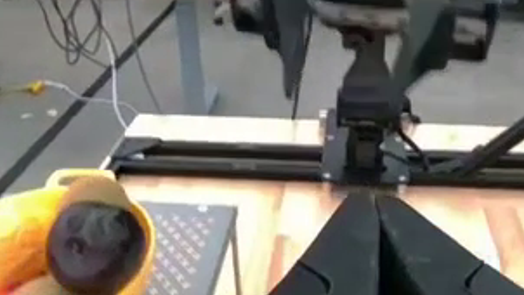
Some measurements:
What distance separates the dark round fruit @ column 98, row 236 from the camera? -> 329 millimeters
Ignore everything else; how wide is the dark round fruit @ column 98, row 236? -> 55 millimeters
